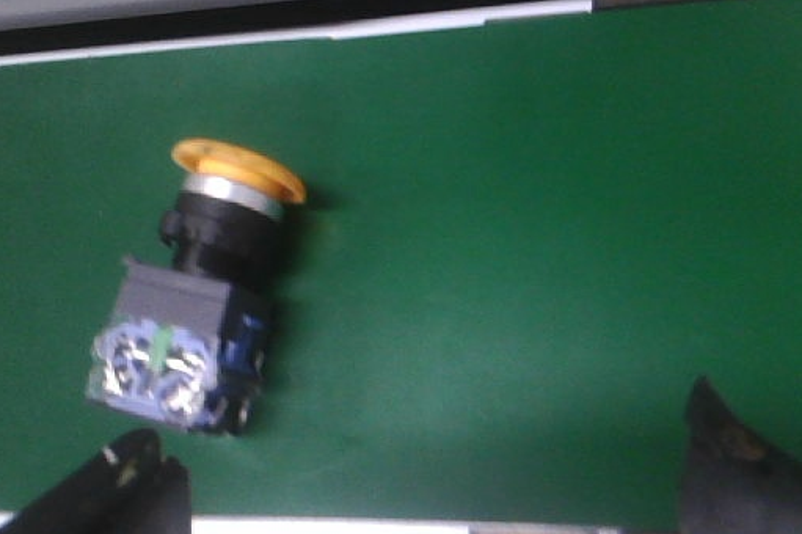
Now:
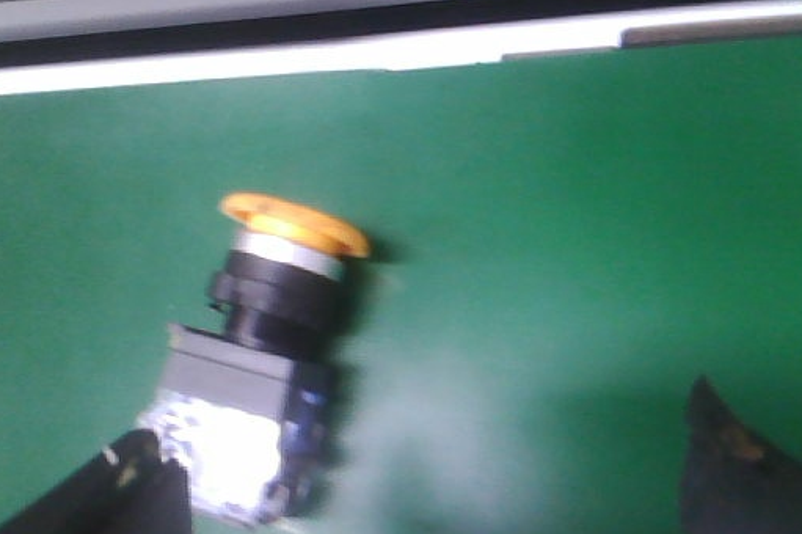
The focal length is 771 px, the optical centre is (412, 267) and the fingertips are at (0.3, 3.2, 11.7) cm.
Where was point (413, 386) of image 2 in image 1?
[350, 320]
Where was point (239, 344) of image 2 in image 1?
[186, 273]
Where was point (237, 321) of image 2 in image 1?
[185, 254]
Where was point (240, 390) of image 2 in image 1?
[186, 312]
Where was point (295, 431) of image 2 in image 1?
[235, 350]
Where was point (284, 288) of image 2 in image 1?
[227, 222]
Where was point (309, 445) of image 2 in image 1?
[250, 366]
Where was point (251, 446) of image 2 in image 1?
[195, 361]
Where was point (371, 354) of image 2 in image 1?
[309, 291]
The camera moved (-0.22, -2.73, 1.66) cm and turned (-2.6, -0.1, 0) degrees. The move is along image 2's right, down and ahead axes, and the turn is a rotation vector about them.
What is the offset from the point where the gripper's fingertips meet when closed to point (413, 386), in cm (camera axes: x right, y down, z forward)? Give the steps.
Match in image 1: (350, 320)
Lens distortion: small
With the camera's turn undone = (350, 320) rotated by (2.6, 0.1, 0) degrees = (351, 285)
Shift in y = 285 - 386 = -101 px
Pixels from centre = 285 - 267 = 18 px
Depth = (focal length * move down - pixels from centre * move ahead) / shift = (771 * (-2.73) - 18 * 1.66) / (-101) = (-2104.83 - 29.88) / (-101) = -2134.71 / (-101) = 21.1 cm
Right of the camera = (x - centre x) * depth / focal length = (413 - 412) * 21.1 / 771 = 0.0 cm
Down from the camera = (y - centre y) * depth / focal length = (386 - 267) * 21.1 / 771 = 3.3 cm
Offset = (right, down, depth) - fingertips = (0.0, 3.3, 21.1) - (0.3, 3.2, 11.7) = (-0.3, 0.1, 9.4) cm
Between the fingers? no
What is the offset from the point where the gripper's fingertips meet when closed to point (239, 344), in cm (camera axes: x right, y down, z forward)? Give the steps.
Match in image 1: (186, 273)
Lens distortion: small
With the camera's turn undone = (186, 273) rotated by (2.6, 0.1, 0) degrees = (187, 238)
Shift in y = 238 - 344 = -106 px
Pixels from centre = 238 - 267 = -29 px
Depth = (focal length * move down - pixels from centre * move ahead) / shift = (771 * (-2.73) - (-29) * 1.66) / (-106) = (-2104.83 - (-48.14)) / (-106) = -2056.69 / (-106) = 19.4 cm
Right of the camera = (x - centre x) * depth / focal length = (239 - 412) * 19.4 / 771 = -4.4 cm
Down from the camera = (y - centre y) * depth / focal length = (344 - 267) * 19.4 / 771 = 1.9 cm
Offset = (right, down, depth) - fingertips = (-4.4, 1.9, 19.4) - (0.3, 3.2, 11.7) = (-4.7, -1.3, 7.7) cm
Between the fingers? no
